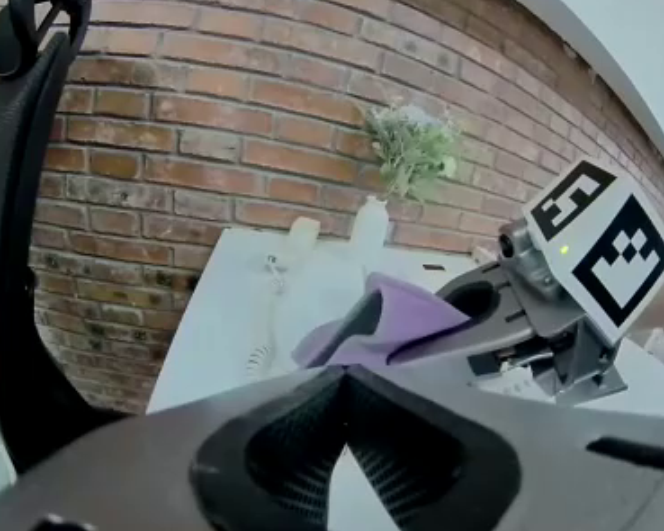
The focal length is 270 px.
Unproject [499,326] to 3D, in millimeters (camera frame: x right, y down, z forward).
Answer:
(101, 39, 150)

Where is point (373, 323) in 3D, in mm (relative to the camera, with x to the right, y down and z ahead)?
(29, 41, 188)

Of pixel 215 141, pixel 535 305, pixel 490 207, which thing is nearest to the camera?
pixel 535 305

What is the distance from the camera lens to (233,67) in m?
0.406

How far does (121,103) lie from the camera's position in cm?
38.3

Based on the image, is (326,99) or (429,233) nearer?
(326,99)

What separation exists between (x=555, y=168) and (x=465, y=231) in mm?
400

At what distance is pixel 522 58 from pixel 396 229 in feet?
1.907

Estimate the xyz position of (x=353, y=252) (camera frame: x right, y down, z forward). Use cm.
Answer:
(3.9, -2.3, 49.4)

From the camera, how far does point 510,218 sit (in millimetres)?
705

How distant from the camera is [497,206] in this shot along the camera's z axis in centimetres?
67.4

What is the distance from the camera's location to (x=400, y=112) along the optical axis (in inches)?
16.20

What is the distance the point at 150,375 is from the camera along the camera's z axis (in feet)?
2.188

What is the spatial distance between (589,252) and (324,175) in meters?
0.491

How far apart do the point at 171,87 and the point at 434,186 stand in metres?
0.597

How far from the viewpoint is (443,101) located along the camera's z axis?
0.517 metres

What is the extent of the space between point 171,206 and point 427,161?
49.7cm

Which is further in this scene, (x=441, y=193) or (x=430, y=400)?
(x=441, y=193)

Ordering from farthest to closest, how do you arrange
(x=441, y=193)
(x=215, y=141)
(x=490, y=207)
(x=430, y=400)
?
(x=490, y=207) → (x=441, y=193) → (x=215, y=141) → (x=430, y=400)

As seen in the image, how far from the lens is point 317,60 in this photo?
16.96 inches

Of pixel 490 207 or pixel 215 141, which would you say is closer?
pixel 215 141

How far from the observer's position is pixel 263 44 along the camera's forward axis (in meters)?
0.397

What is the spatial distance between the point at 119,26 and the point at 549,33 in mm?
1059
